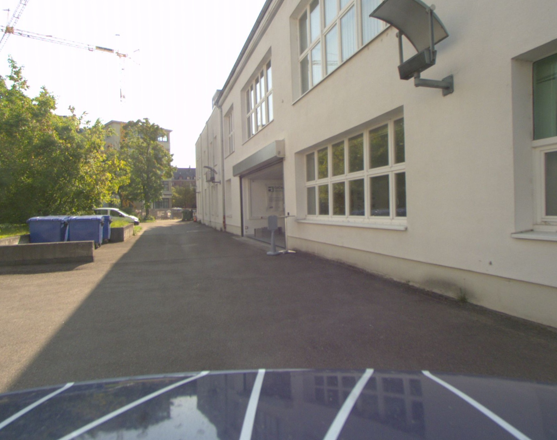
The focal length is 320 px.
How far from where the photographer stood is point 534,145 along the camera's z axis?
3.95 m

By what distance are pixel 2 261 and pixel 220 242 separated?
866 cm

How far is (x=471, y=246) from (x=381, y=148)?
13.8 ft

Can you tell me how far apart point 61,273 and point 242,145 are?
410 inches

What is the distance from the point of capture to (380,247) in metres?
6.32

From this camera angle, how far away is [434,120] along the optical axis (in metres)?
4.91

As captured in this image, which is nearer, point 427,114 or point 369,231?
point 427,114

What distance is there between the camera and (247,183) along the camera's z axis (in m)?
16.8

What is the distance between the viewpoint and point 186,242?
626 inches

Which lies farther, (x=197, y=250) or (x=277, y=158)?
(x=197, y=250)

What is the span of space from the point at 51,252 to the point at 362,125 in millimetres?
8234

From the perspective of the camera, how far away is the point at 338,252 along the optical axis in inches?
309

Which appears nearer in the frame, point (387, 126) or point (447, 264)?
point (447, 264)

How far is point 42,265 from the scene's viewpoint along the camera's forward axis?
798 cm

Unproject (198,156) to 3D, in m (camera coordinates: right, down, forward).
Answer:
(-8.78, -6.91, 34.17)

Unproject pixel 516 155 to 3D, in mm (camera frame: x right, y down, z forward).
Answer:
(2779, -768, 3872)

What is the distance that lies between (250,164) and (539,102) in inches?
401

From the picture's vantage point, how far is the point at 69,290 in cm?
649

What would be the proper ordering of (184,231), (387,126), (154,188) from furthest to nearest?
(154,188), (184,231), (387,126)

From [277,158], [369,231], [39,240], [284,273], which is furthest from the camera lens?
[39,240]

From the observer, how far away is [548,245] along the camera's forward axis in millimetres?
3913

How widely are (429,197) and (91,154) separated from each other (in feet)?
58.4

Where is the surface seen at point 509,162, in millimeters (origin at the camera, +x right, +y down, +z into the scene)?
(2736, -689, 3932)
